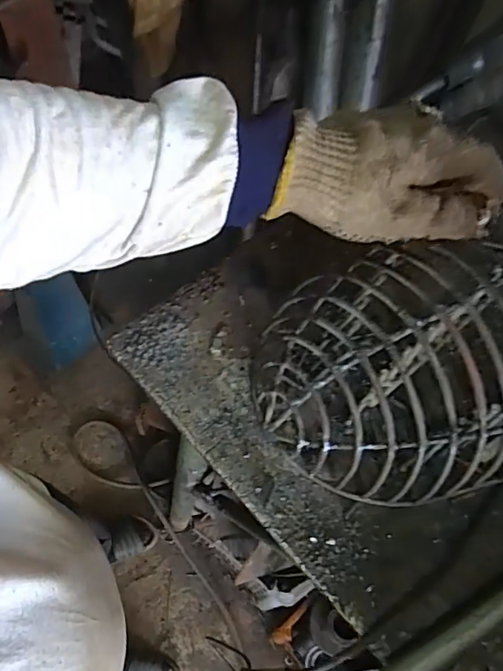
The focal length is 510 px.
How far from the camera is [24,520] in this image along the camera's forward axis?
0.895 ft

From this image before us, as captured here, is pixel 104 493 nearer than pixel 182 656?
No

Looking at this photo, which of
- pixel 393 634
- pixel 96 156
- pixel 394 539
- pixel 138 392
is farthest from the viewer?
pixel 138 392

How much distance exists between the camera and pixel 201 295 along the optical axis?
507mm

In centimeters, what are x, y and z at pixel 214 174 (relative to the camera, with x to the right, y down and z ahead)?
(-2.7, -8.9, 32.8)

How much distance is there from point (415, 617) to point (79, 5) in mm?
1397

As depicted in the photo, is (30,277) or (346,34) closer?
(30,277)

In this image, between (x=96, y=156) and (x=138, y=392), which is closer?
(x=96, y=156)

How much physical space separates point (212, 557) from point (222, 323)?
893 mm

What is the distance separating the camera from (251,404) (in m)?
0.463

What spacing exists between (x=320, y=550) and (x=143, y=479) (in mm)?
912

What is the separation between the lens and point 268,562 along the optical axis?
100.5 cm

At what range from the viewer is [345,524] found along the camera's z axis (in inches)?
16.46

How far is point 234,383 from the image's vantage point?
468mm

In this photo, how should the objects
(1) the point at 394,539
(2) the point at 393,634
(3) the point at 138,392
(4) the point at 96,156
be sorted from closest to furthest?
(4) the point at 96,156, (2) the point at 393,634, (1) the point at 394,539, (3) the point at 138,392

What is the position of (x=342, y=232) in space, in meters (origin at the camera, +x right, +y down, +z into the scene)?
(0.054, -0.060, 0.372)

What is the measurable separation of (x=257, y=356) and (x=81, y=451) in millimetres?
976

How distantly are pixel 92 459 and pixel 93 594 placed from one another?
41.11 inches

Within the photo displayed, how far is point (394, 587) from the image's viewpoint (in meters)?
0.399

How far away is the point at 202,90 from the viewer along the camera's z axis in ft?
1.116

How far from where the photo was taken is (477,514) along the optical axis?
1.460 feet

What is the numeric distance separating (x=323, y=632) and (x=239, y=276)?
0.870 metres

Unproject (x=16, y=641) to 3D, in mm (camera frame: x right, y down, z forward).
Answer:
(-125, 163, 225)
